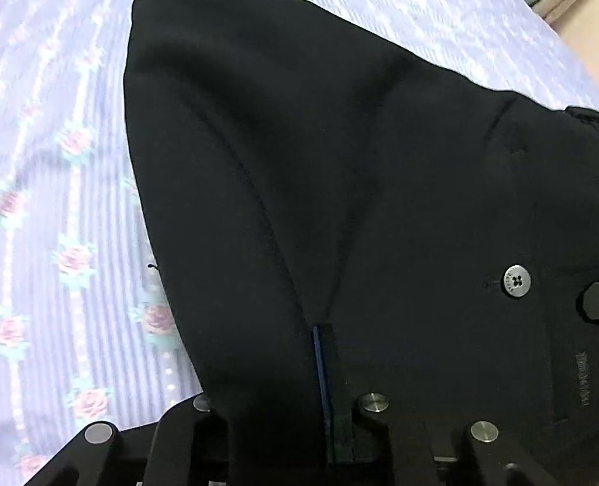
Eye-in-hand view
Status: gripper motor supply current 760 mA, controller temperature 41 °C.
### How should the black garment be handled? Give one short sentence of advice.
Grip the fabric gently and lift it slowly so the buttons don't snag.

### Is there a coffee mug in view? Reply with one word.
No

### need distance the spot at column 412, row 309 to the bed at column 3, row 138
31.0 centimeters

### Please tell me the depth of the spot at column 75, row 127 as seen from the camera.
22.0 centimeters

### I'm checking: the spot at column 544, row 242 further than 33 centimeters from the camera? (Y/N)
N

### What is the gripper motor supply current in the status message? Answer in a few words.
760 mA

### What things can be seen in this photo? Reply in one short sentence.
A black garment with buttons lies on a striped floral bedsheet, with black gripper parts at the bottom edge.

